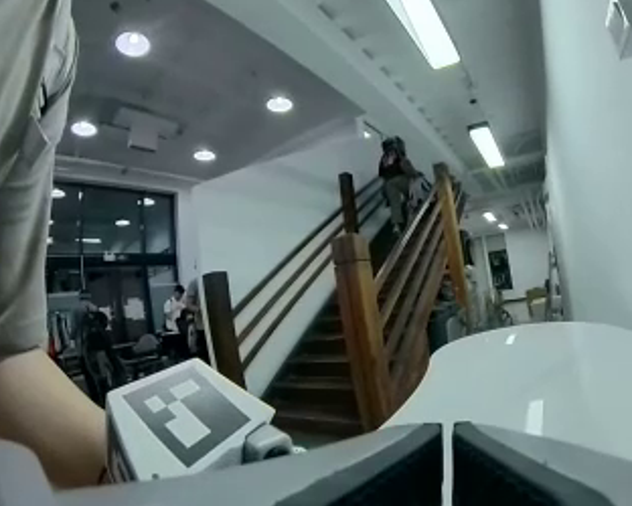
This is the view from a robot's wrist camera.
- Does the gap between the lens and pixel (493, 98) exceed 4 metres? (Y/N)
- N.
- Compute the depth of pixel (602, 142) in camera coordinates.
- 0.61 metres.
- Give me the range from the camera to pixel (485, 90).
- 2.22 metres.
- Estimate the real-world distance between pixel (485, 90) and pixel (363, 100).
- 1.09 metres.
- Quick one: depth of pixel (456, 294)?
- 3.01 metres.
